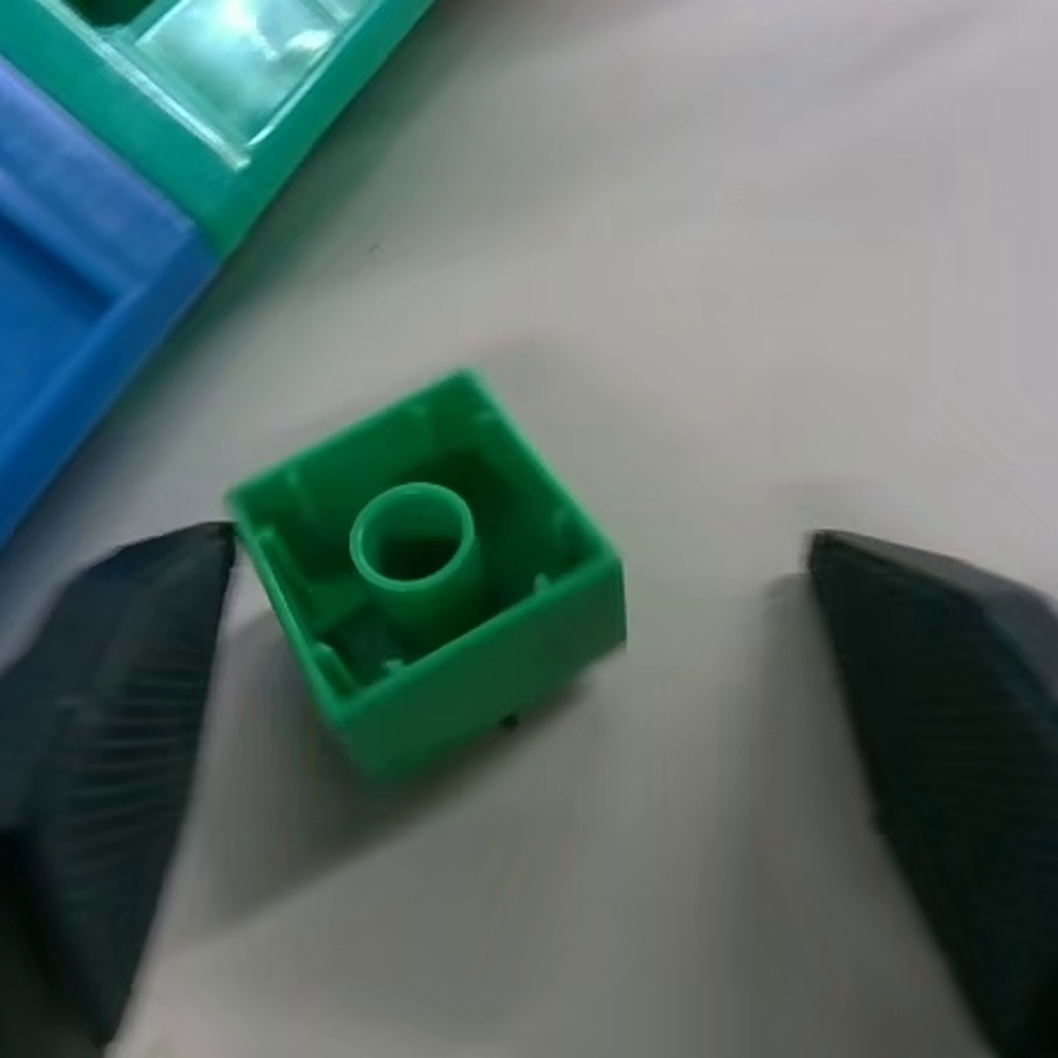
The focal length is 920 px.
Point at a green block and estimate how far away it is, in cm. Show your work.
Location: (443, 586)
Opposite edges: (357, 425), (514, 717)
Size in pixels = sqrt((514 - 357)^2 + (717 - 425)^2) = 332 px
Physical size: about 3.7 cm
Distance from the camera = focal length * physical size / size in pixels = 920 * 3.7 / 332 = 10.3 cm
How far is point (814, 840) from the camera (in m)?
0.089
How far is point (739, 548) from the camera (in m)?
0.110
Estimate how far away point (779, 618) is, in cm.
10.5
